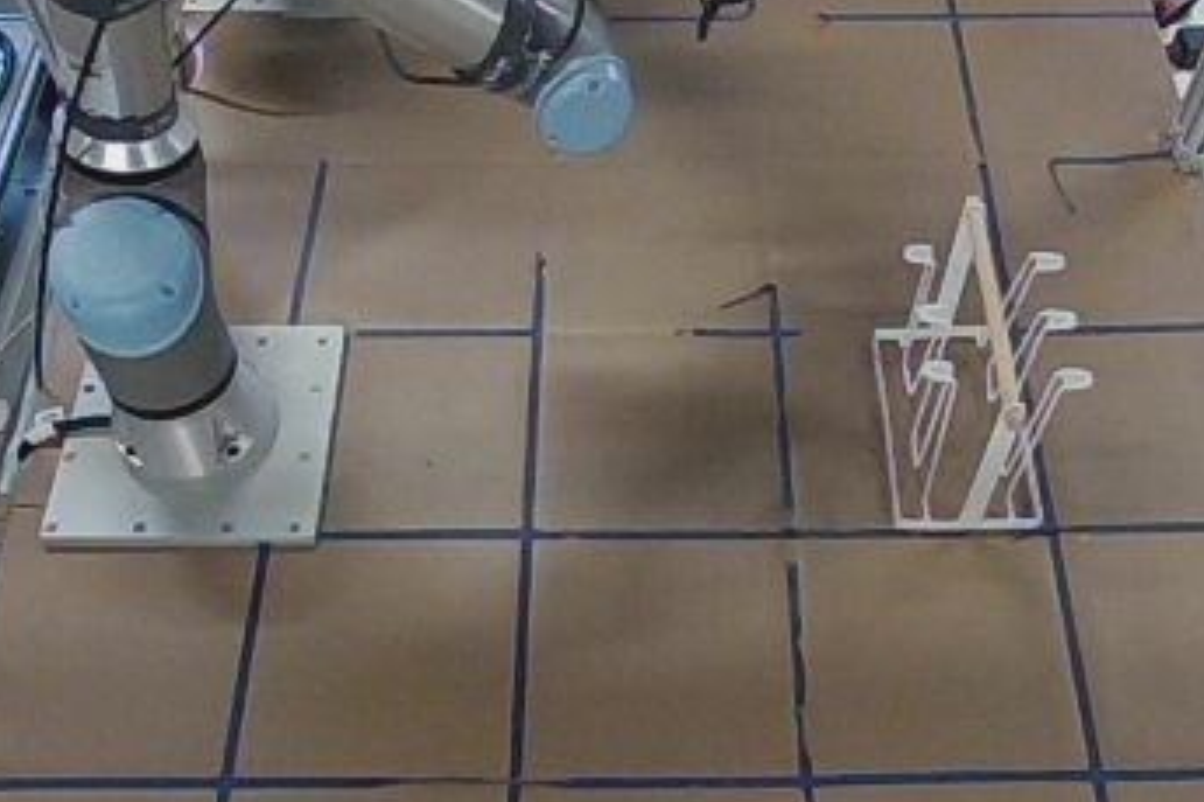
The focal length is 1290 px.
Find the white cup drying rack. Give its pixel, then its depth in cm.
(967, 422), 123.6 cm
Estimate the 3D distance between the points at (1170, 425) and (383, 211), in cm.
83.9
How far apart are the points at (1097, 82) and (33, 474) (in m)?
1.224
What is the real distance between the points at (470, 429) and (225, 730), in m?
0.366
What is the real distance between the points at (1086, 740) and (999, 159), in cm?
69.3
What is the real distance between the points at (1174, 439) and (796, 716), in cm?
47.2
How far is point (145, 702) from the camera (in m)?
1.100
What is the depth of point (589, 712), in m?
1.096
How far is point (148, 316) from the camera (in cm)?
102.4
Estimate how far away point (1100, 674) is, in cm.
110.9
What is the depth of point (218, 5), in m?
1.514
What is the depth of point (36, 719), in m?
1.097
